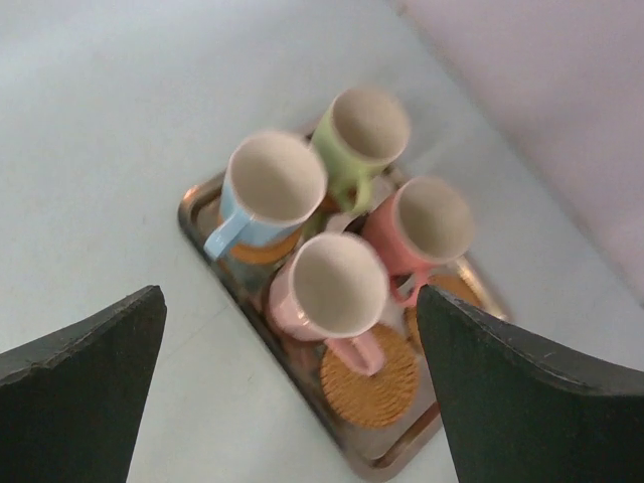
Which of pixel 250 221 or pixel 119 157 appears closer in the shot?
pixel 250 221

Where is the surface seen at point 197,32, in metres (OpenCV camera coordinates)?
(-0.147, -0.247, 0.500)

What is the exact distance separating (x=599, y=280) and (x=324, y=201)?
0.398 metres

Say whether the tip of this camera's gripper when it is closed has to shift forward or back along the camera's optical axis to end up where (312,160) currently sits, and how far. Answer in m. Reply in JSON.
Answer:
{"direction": "forward", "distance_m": 0.218}

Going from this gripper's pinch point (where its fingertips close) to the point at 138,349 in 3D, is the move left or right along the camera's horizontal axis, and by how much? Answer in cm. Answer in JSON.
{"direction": "left", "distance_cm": 4.1}

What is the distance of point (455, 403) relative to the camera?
0.388 ft

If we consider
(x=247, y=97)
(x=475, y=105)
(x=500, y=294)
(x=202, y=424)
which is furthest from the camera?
(x=475, y=105)

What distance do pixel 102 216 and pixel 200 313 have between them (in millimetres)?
136

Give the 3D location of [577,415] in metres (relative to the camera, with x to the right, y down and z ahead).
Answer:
(0.039, 0.027, 0.069)

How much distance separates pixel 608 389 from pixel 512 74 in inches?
23.81

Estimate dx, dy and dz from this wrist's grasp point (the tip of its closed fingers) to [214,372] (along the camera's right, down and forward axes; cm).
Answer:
(-9.1, 10.8, 25.7)

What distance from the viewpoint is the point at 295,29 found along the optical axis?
54.8cm

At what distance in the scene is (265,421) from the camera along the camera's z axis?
1.342 ft

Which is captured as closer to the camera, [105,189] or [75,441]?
[75,441]

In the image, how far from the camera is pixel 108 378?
10.0cm

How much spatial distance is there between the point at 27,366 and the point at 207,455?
358 millimetres

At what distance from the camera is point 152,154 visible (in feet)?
1.451

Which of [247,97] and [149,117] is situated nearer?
[149,117]

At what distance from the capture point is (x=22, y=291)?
1.210ft

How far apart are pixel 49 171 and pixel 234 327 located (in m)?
0.238

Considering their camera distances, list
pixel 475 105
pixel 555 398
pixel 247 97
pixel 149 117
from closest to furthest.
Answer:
pixel 555 398
pixel 149 117
pixel 247 97
pixel 475 105

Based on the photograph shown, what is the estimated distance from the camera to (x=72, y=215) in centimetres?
40.0

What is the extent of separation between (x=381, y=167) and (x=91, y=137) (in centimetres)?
29.5

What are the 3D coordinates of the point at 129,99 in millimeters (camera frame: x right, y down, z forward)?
(-207, -153, 450)

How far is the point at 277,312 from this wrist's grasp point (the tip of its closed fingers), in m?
0.254

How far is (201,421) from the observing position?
0.390 m

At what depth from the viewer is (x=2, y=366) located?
7.4 centimetres
